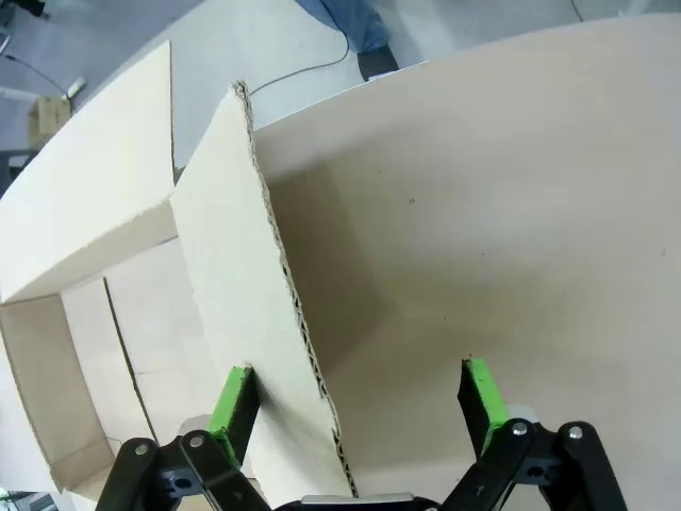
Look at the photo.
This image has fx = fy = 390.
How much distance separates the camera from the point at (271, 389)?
about 13.3 cm
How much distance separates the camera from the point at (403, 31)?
about 105.4 cm
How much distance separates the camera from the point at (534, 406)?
about 24.8 cm
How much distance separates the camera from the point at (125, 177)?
about 23.1 cm
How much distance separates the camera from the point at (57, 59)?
about 176.1 cm
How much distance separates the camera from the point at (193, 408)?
about 35.0 cm
